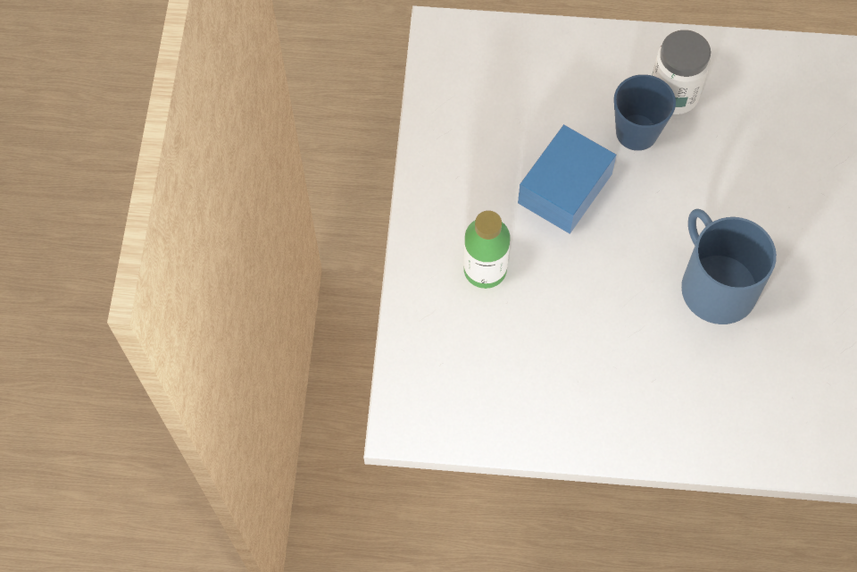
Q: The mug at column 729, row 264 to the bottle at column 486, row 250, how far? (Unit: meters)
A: 0.31m.
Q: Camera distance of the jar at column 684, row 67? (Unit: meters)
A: 1.69m.
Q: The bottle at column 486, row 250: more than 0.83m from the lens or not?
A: Yes.
